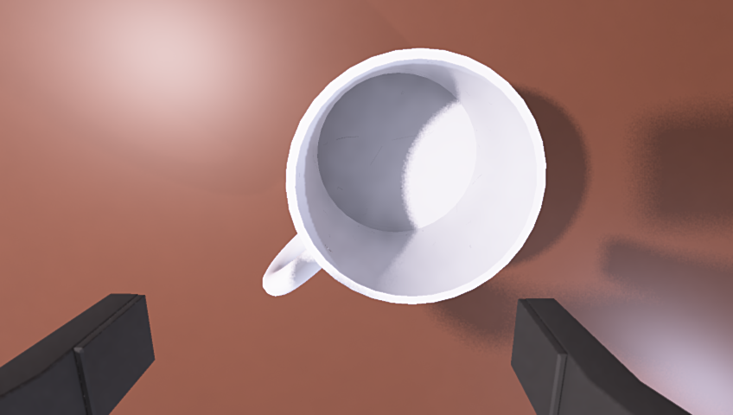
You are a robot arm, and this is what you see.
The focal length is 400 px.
Guess how far the mug at (x=411, y=179) is from the lens.
Answer: Around 215 millimeters.
distance from the mug at (x=411, y=179) to the surface at (x=85, y=80)?
Answer: 173 millimeters or so.
Tell me how far into the scene the surface at (x=35, y=245) sits, measured from the camera.
Answer: Roughly 226 millimeters.
